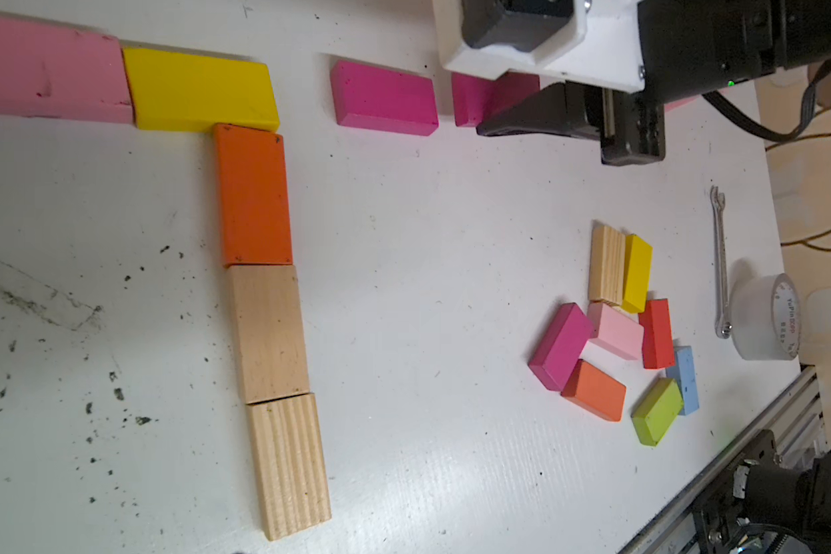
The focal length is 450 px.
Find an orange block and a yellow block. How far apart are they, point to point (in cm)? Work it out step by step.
Orange block: pixel (250, 151), depth ≈ 20.9 cm
Yellow block: pixel (192, 92), depth ≈ 19.7 cm
Gap in the image plane ≈ 2.8 cm
Depth gap = 20.9 − 19.7 = 1.2 cm
Total distance = √(gap in the image plane² + depth gap²) = √(2.8² + 1.2²) = 3.0 cm
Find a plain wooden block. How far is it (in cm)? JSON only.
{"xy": [294, 503], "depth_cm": 21.1}
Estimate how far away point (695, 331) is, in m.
0.474
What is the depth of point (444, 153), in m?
0.294
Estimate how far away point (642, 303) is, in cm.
39.2
